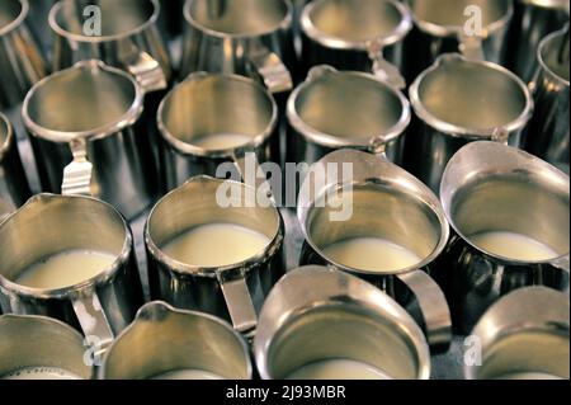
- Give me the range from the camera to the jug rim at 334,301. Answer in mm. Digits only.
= 513
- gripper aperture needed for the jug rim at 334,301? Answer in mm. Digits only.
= 64
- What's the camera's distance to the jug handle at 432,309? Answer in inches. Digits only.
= 20.0
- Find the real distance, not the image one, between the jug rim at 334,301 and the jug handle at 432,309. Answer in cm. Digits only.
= 4.2
